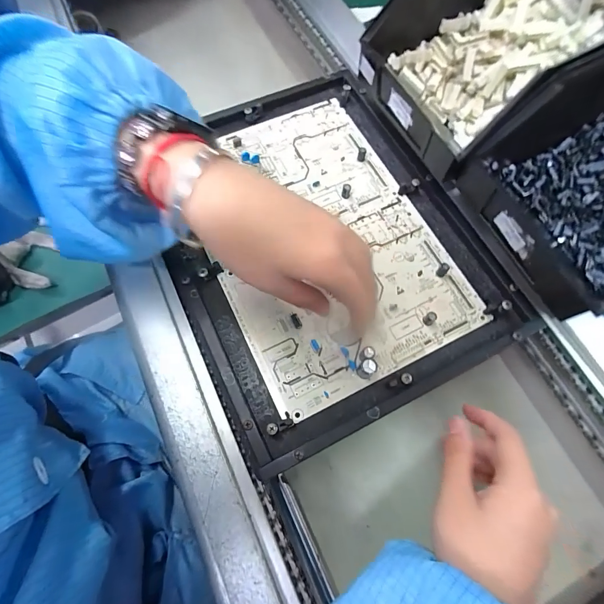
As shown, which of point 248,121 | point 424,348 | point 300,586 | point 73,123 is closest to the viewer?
point 73,123

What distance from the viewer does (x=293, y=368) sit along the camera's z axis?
0.915ft

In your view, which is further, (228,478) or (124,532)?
(124,532)

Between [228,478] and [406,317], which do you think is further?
[406,317]

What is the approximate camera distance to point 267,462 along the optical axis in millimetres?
248

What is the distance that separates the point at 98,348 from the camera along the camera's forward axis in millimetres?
414

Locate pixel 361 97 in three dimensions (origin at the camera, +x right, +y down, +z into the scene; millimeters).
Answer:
(66, -226, 382)

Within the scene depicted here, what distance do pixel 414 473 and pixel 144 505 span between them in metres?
0.268

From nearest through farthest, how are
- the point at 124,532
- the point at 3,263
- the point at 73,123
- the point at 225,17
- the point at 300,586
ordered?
the point at 73,123, the point at 300,586, the point at 124,532, the point at 3,263, the point at 225,17

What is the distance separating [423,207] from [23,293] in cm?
51.5

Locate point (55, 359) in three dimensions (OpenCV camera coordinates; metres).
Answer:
(-0.293, 0.068, 0.409)

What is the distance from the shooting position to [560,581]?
33.0cm

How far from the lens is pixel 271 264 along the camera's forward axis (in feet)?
0.613

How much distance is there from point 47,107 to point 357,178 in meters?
0.256

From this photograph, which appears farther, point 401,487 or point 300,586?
point 401,487

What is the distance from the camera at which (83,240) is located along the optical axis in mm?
218

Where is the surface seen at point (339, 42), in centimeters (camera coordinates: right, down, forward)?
(4.5, -31.7, 42.1)

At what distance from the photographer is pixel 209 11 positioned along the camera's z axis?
62.4cm

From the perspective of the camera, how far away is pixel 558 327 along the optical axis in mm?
291

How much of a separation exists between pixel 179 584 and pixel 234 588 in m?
0.179

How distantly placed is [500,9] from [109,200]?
15.21 inches

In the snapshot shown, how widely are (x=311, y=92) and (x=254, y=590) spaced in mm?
450

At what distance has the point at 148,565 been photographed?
33.5 centimetres
